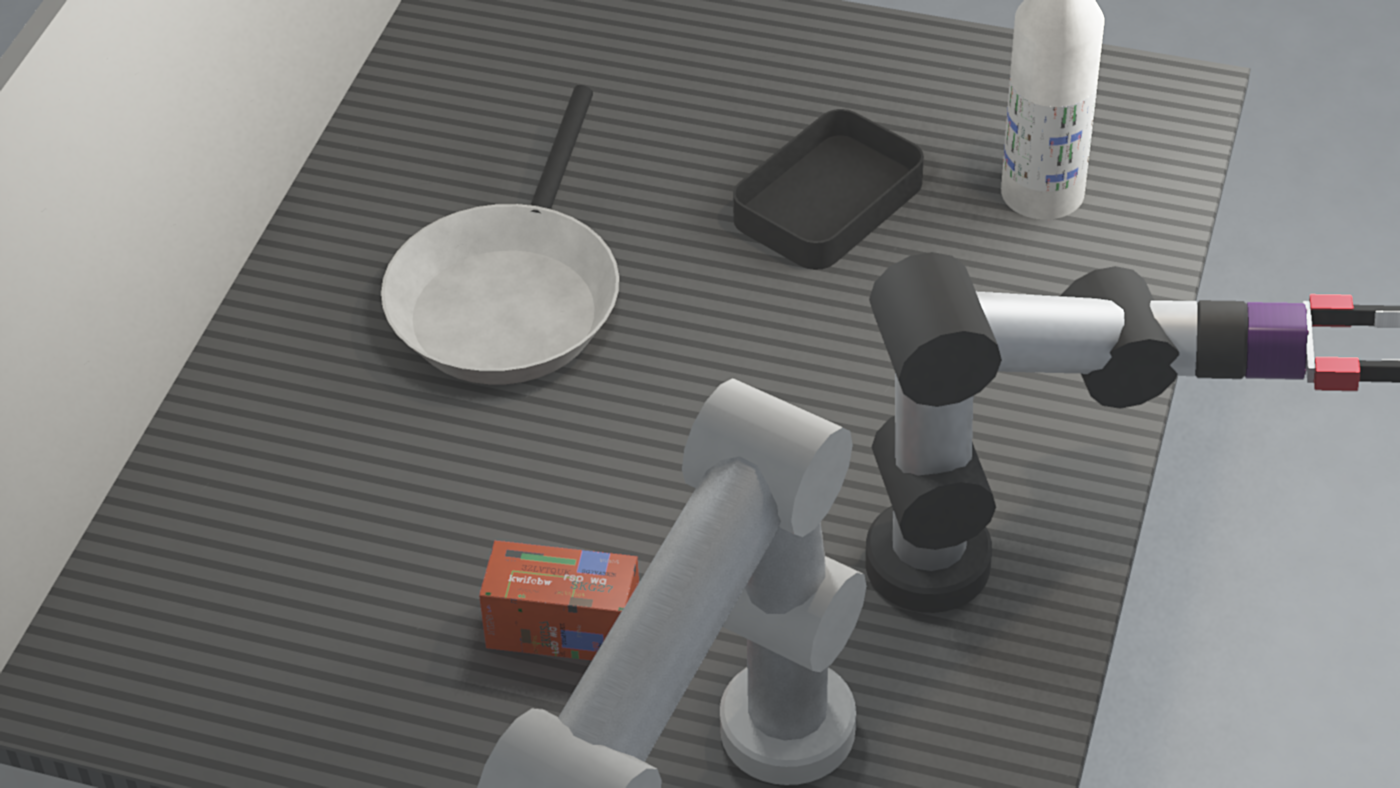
How far is the tray at x=828, y=188 located from the pan at x=505, y=281?
Options: 0.4 m | 0.6 m
0.4 m
Which is closer to the camera if you compare the tray at x=828, y=188 and the box at x=553, y=598?
Options: the tray | the box
the box
Let me know the depth of the pan at x=505, y=281.
Options: 4.0 m | 9.0 m | 2.7 m | 6.1 m
2.7 m
